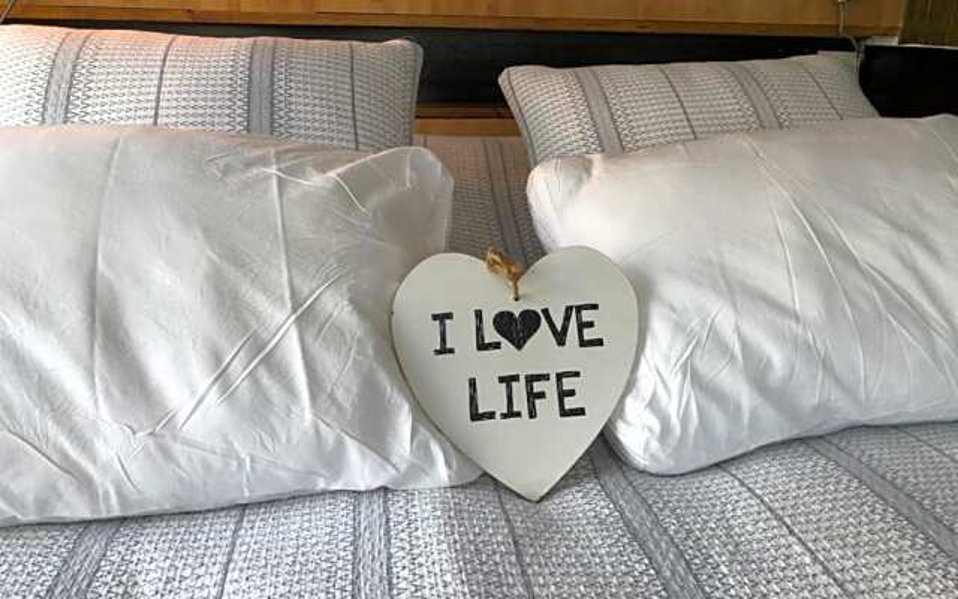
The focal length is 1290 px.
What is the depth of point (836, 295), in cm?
159.8
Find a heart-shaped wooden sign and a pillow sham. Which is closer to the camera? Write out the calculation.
Heart-shaped wooden sign: at (518, 358), depth ≈ 157.1 cm
Pillow sham: at (677, 101), depth ≈ 201.6 cm
Comparison: 157.1 < 201.6
Closer: heart-shaped wooden sign
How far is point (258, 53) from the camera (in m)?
1.917
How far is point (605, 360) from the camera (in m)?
1.576
